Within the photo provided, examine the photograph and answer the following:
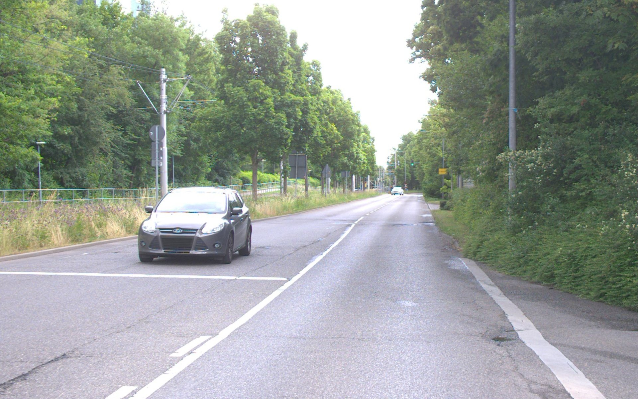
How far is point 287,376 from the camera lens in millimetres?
9275

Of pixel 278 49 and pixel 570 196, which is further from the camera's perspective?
pixel 278 49

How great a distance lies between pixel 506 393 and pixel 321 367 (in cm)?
180

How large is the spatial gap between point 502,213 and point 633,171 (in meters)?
9.83

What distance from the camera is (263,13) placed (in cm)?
5759

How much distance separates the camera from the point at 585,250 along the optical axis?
17162mm

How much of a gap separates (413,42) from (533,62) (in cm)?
2803

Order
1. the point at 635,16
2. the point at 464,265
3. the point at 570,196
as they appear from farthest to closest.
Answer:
the point at 464,265
the point at 570,196
the point at 635,16

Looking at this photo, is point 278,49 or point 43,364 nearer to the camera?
point 43,364

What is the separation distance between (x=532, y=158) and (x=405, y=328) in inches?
331

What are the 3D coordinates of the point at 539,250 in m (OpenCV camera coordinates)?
(3.89, 0.96, 19.92)

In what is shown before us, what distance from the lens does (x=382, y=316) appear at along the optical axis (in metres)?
13.8

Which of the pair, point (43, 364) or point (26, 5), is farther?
point (26, 5)

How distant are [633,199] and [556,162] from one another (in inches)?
165

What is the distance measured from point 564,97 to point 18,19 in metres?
45.4

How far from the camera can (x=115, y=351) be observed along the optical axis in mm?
10505

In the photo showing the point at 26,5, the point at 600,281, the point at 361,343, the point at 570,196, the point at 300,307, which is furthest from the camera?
the point at 26,5

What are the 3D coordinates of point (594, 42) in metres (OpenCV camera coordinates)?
(4.92, -2.68, 20.16)

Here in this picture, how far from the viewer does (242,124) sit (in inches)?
2248

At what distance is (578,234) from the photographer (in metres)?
18.4

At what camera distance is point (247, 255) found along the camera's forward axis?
24.5 m

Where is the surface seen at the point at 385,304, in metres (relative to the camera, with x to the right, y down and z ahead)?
(0.91, 1.44, 15.09)

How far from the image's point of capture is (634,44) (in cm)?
1895
